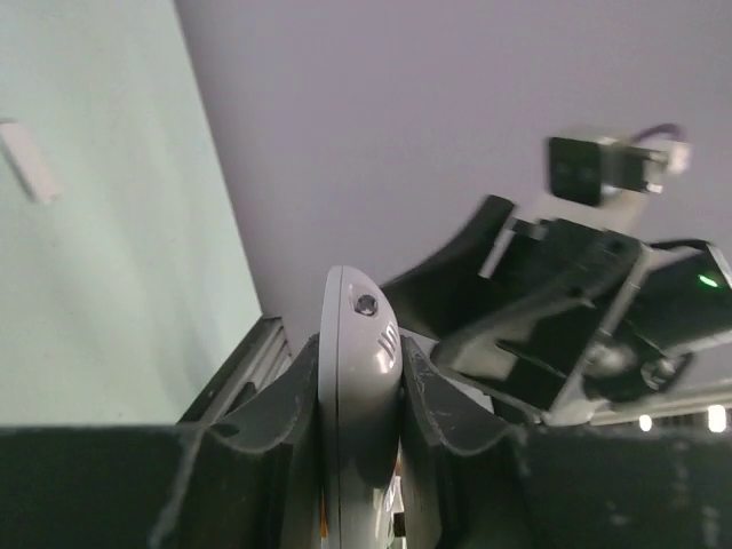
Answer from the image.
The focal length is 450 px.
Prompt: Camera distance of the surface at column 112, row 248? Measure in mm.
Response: 415 mm

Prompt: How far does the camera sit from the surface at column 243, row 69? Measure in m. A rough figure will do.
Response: 0.72 m

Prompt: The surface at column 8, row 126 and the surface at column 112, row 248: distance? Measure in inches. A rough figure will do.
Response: 5 in

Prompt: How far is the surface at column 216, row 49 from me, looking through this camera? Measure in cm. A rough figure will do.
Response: 71 cm

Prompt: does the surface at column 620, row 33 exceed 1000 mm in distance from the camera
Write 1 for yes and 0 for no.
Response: 0

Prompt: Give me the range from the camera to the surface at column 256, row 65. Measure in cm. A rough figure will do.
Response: 72 cm

